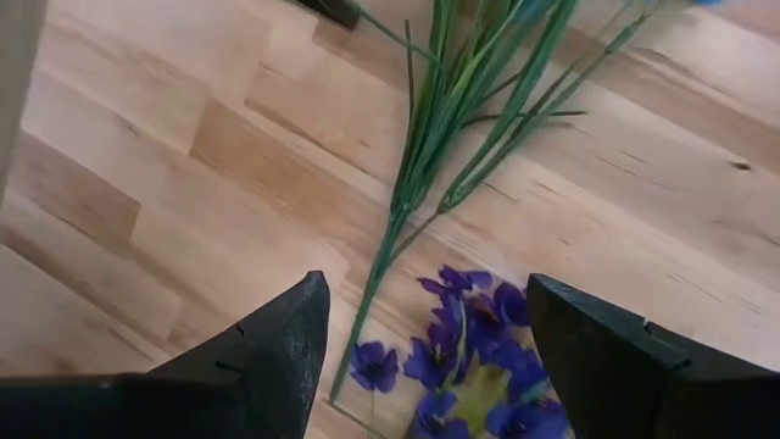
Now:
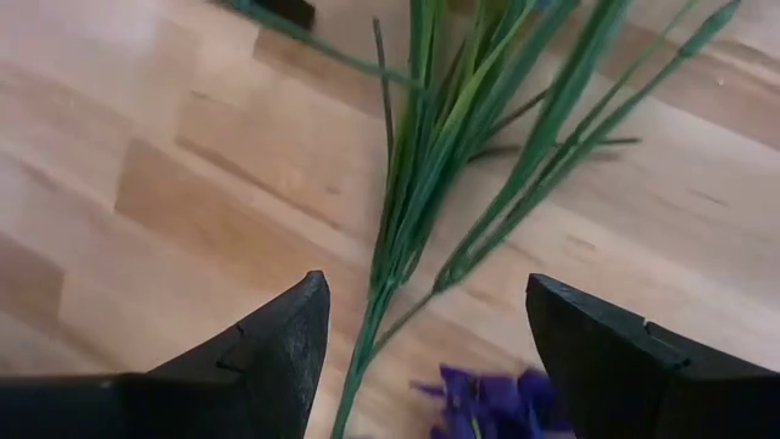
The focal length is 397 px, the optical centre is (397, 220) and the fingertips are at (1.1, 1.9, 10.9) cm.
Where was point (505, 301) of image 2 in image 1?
[486, 230]
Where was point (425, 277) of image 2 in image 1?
[428, 208]
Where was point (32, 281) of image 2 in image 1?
[112, 211]
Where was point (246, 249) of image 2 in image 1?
[293, 188]
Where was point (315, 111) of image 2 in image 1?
[354, 83]
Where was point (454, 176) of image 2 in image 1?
[454, 131]
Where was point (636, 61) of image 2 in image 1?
[580, 55]
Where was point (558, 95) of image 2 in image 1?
[525, 76]
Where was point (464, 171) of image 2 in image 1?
[461, 130]
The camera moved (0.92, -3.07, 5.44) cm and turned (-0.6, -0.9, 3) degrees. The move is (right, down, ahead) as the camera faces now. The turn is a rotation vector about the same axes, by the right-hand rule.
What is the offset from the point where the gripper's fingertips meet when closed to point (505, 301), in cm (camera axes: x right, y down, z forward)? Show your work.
In image 1: (486, 230)
Lens distortion: small
With the camera's turn undone = (486, 230) rotated by (0.6, 0.9, -3) degrees = (493, 221)
Shift in y = 221 − 301 = -80 px
Pixels from centre = 221 − 220 = 1 px
Depth = (focal length × move down − pixels from centre × move ahead) ÷ shift = (397 × (-3.07) − 1 × 5.44) ÷ (-80) = (-1218.79 − 5.44) ÷ (-80) = -1224.23 ÷ (-80) = 15.3 cm
Right of the camera = (x − centre x) × depth ÷ focal length = (505 − 397) × 15.3 ÷ 397 = 4.2 cm
Down from the camera = (y − centre y) × depth ÷ focal length = (301 − 220) × 15.3 ÷ 397 = 3.1 cm
From the fingertips = (right, down, depth) − fingertips = (4.2, 3.1, 15.3) − (1.1, 1.9, 10.9) = (3.1, 1.2, 4.4) cm
Between the fingers? no
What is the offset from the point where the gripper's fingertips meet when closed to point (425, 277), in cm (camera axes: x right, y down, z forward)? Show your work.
In image 1: (428, 208)
Lens distortion: small
With the camera's turn undone = (428, 208) rotated by (0.6, 0.9, -3) degrees = (434, 202)
Shift in y = 202 − 277 = -75 px
Pixels from centre = 202 − 220 = -18 px
Depth = (focal length × move down − pixels from centre × move ahead) ÷ shift = (397 × (-3.07) − (-18) × 5.44) ÷ (-75) = (-1218.79 − (-97.92)) ÷ (-75) = -1120.87 ÷ (-75) = 14.9 cm
Right of the camera = (x − centre x) × depth ÷ focal length = (425 − 397) × 14.9 ÷ 397 = 1.1 cm
Down from the camera = (y − centre y) × depth ÷ focal length = (277 − 220) × 14.9 ÷ 397 = 2.1 cm
From the fingertips = (right, down, depth) − fingertips = (1.1, 2.1, 14.9) − (1.1, 1.9, 10.9) = (0.0, 0.2, 4.0) cm
Between the fingers? no
